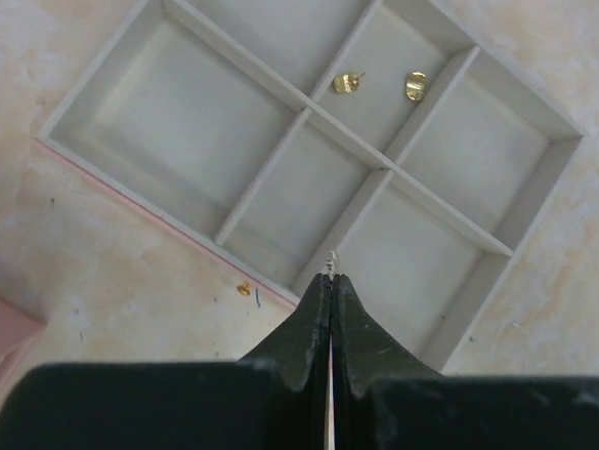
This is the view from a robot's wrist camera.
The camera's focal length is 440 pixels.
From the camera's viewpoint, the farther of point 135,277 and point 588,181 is point 588,181.
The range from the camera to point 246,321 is 23.5 cm.
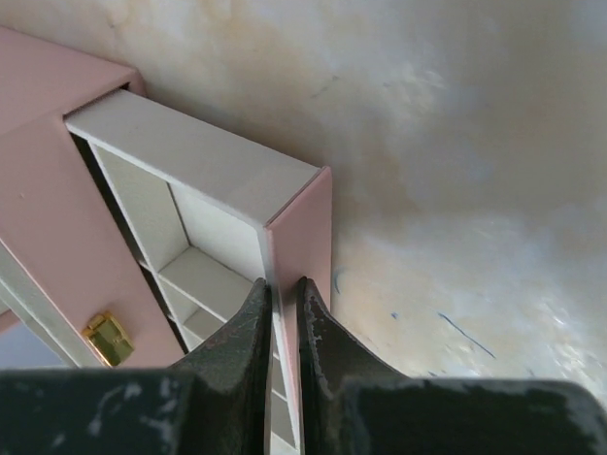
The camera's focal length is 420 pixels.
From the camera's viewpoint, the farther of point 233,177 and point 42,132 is point 42,132.
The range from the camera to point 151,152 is 13.4 cm.
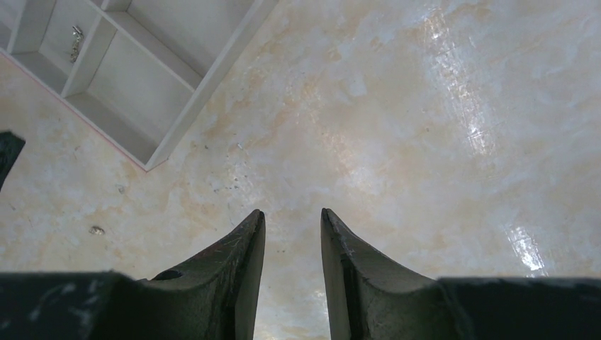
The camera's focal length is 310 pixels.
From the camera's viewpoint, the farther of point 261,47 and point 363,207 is point 363,207.
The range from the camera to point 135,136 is 26.0 cm.
